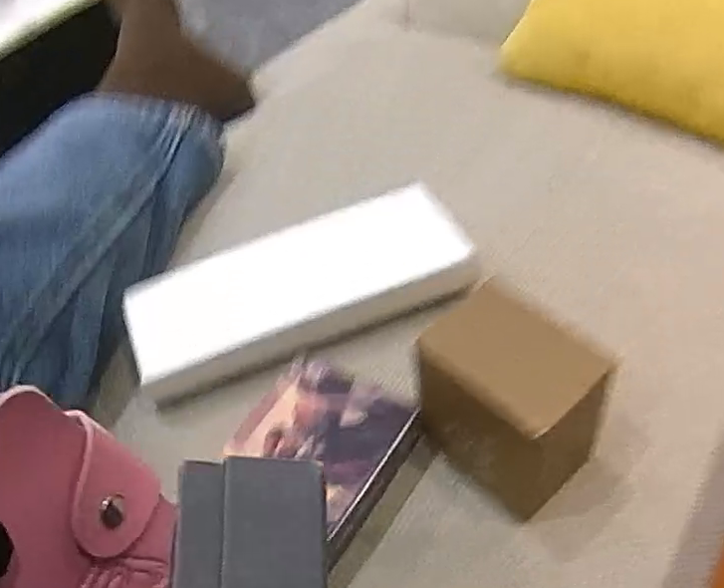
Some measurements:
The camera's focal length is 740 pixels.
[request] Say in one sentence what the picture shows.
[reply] It shows a few boxes and other items on a beige cushioned surface, next to a person in blue jeans and a yellow cushion.
[request] Compare pixel x=365, y=45 with the white flat box at x=300, y=291: which one is closer to the camera?
[reply] The white flat box at x=300, y=291
[request] Of the picture-covered box at x=330, y=429 and the brown cube box at x=510, y=391, which sits deeper in the scene?
[reply] The picture-covered box
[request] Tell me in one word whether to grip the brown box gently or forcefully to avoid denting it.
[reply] Gently
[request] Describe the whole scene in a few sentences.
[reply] Several items, including a long white box, a brown box and a flat item with a picture on it, lie on a beige cushioned surface. Part of a person in blue jeans is at the left, and a yellow cushion is in the upper right corner. A pink item with a metal snap and a dark grey object are at the bottom.
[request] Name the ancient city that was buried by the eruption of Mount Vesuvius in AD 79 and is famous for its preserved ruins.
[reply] Pompeii
